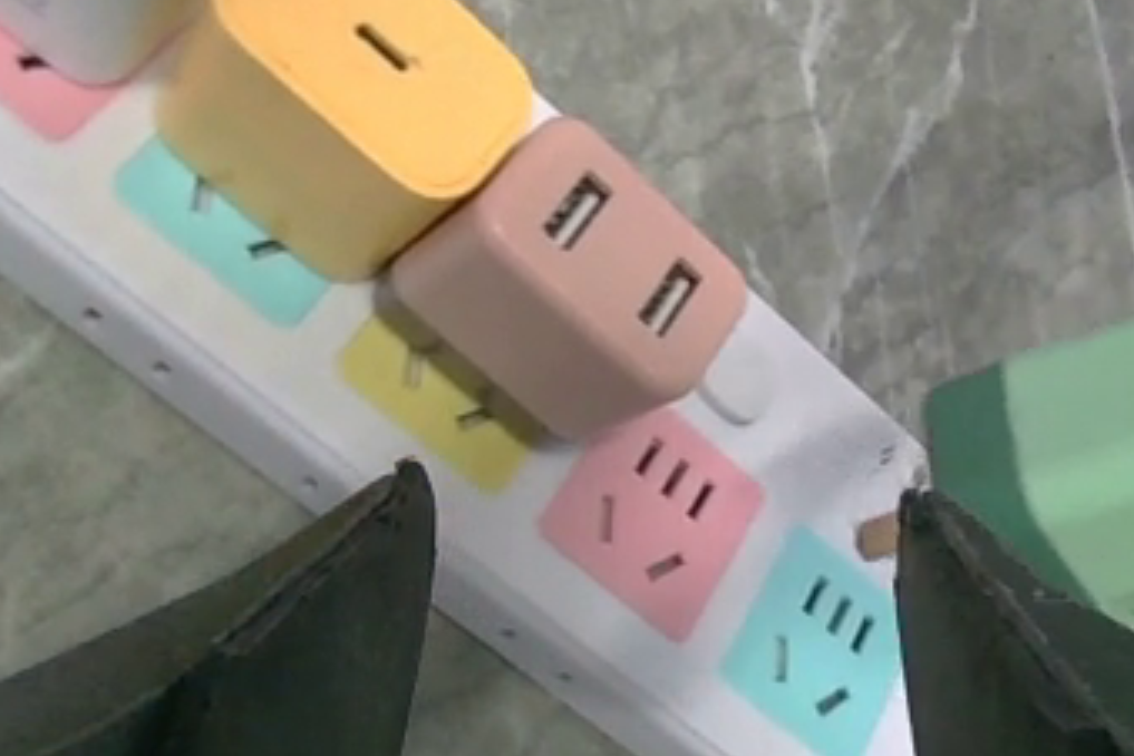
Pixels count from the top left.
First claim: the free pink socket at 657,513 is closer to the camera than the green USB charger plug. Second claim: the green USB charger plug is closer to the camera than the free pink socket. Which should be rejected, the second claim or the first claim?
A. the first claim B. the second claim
A
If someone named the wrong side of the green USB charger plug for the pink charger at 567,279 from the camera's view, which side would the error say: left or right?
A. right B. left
A
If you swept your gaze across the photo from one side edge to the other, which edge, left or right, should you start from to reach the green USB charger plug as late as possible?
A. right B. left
B
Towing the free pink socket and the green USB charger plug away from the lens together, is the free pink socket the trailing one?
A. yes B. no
B
